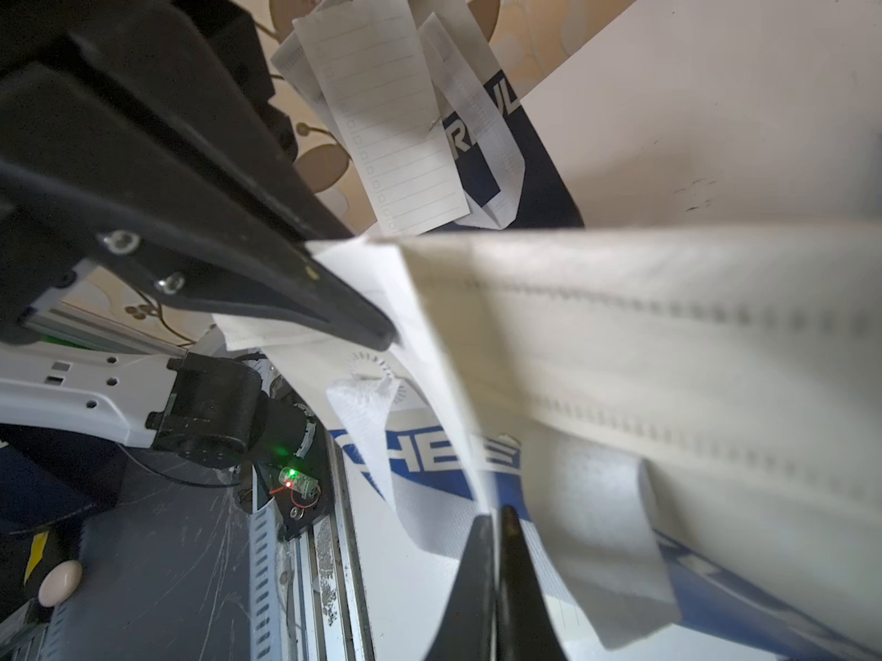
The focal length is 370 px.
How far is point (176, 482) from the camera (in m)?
0.507
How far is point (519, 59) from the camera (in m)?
0.560
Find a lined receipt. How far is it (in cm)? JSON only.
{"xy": [358, 37], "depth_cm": 22.0}
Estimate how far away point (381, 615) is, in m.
0.316
